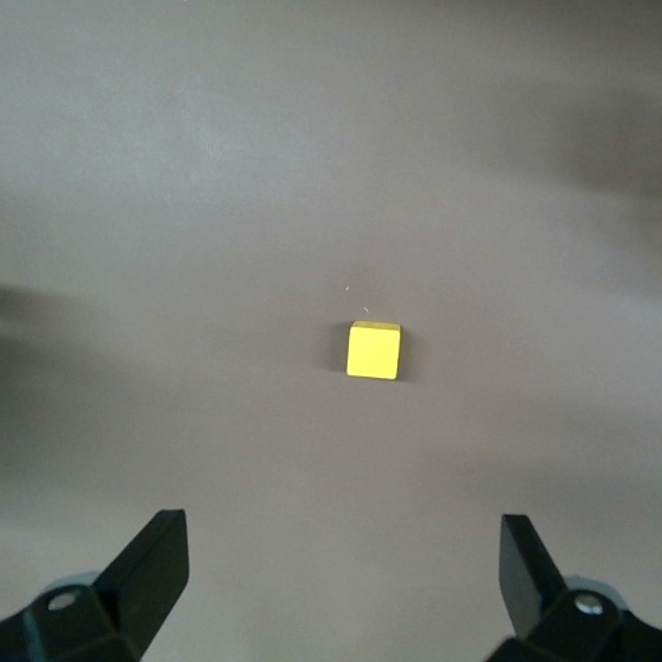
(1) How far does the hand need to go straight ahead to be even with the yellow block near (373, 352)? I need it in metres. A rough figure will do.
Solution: 0.37 m
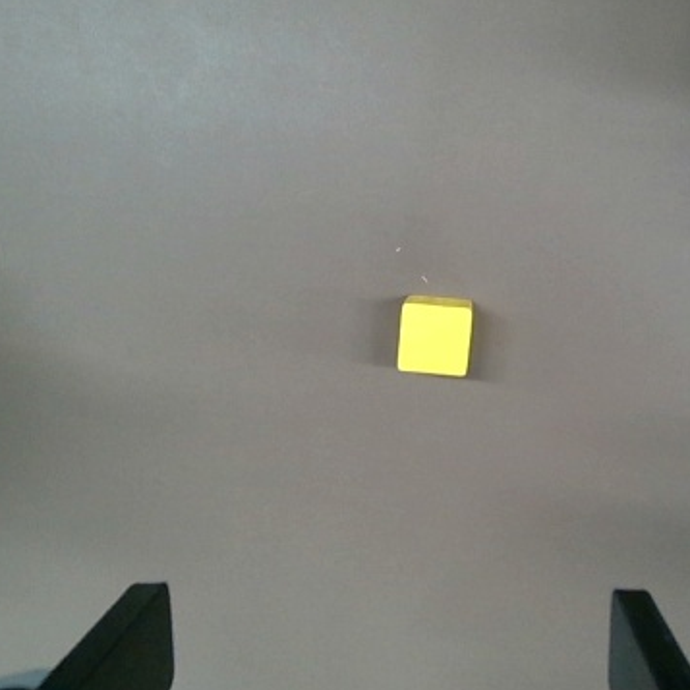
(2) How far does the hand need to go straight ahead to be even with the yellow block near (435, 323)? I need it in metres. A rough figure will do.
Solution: 0.37 m
